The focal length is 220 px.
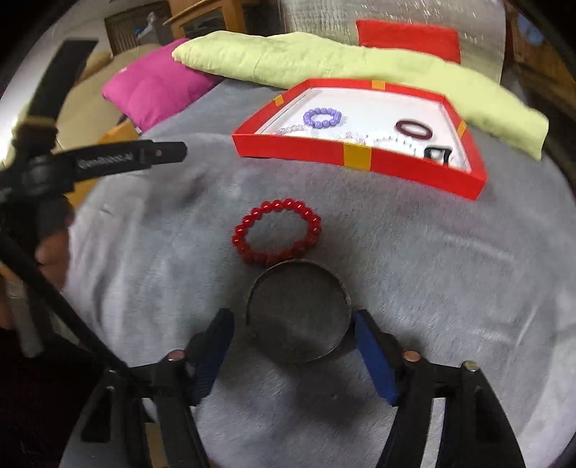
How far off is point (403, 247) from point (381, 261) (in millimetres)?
21

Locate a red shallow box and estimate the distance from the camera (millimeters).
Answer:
[360,158], 181 millimeters

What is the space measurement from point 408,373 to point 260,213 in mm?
147

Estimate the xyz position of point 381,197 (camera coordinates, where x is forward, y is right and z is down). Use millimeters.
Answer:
(168, 74, -47)

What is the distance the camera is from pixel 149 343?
0.426ft

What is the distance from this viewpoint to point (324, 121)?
234 millimetres

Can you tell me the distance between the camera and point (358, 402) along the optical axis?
0.318 feet

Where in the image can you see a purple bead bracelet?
(322, 118)

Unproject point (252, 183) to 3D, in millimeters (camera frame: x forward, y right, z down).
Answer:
(200, -37, -67)

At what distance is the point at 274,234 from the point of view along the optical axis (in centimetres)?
16.1

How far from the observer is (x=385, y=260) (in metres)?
0.137

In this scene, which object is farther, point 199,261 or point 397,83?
point 397,83

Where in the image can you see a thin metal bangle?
[298, 310]

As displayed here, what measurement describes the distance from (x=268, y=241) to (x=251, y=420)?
12.1 centimetres

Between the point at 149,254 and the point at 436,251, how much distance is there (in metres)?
0.237

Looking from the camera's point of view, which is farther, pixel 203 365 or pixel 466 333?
pixel 466 333

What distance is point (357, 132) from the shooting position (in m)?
0.224

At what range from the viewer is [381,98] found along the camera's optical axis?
289mm

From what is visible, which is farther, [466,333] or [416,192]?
[416,192]

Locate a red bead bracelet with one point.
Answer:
(277, 230)

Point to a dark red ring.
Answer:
[413,129]

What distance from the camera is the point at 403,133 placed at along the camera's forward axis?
0.697 ft
